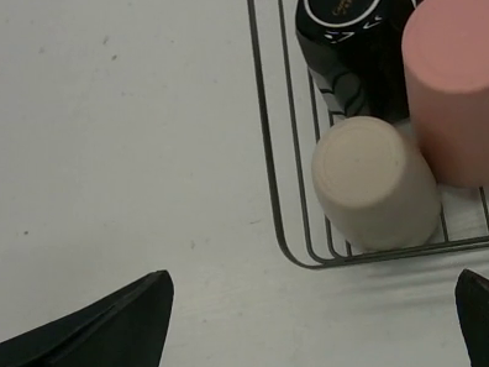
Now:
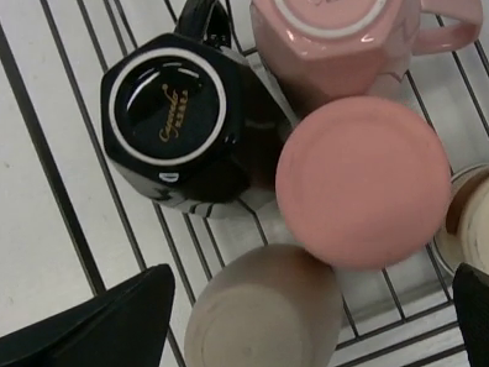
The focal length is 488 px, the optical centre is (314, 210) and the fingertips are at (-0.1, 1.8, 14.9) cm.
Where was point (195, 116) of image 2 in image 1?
[359, 1]
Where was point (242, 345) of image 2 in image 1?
[354, 157]
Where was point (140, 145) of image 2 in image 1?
[318, 14]
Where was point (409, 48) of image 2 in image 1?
out of view
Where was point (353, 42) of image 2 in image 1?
out of view
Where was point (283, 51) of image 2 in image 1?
out of view
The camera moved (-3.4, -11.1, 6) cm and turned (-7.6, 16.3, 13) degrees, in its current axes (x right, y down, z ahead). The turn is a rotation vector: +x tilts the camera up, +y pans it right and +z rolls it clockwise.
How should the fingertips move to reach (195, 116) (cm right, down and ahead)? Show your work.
In image 1: (359, 1)
Lens distortion: small
With the camera's turn undone = (359, 1) rotated by (7.6, -16.3, -13) degrees = (156, -77)
Shift in y = -77 - 116 = -193 px
Pixels from centre = -77 - 210 = -287 px
Depth = (focal length * move down - pixels from centre * move ahead) / shift = (488 * (-11.1) - (-287) * 6) / (-193) = (-5416.8 - (-1722)) / (-193) = -3694.8 / (-193) = 19.1 cm
Right of the camera = (x - centre x) * depth / focal length = (195 - 314) * 19.1 / 488 = -4.7 cm
Down from the camera = (y - centre y) * depth / focal length = (116 - 210) * 19.1 / 488 = -3.7 cm
From the fingertips = (right, down, depth) - fingertips = (-4.7, -3.7, 19.1) - (-0.1, 1.8, 14.9) = (-4.6, -5.5, 4.2) cm
If I closed now, would that point be between the fingertips? no
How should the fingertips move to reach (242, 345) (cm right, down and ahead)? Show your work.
In image 1: (354, 157)
Lens distortion: small
With the camera's turn undone = (354, 157) rotated by (7.6, -16.3, -13) degrees = (193, 97)
Shift in y = 97 - 345 = -248 px
Pixels from centre = 97 - 210 = -113 px
Depth = (focal length * move down - pixels from centre * move ahead) / shift = (488 * (-11.1) - (-113) * 6) / (-248) = (-5416.8 - (-678)) / (-248) = -4738.8 / (-248) = 19.1 cm
Right of the camera = (x - centre x) * depth / focal length = (242 - 314) * 19.1 / 488 = -2.8 cm
Down from the camera = (y - centre y) * depth / focal length = (345 - 210) * 19.1 / 488 = 5.3 cm
From the fingertips = (right, down, depth) - fingertips = (-2.8, 5.3, 19.1) - (-0.1, 1.8, 14.9) = (-2.7, 3.5, 4.2) cm
If I closed now, would that point be between the fingertips? no
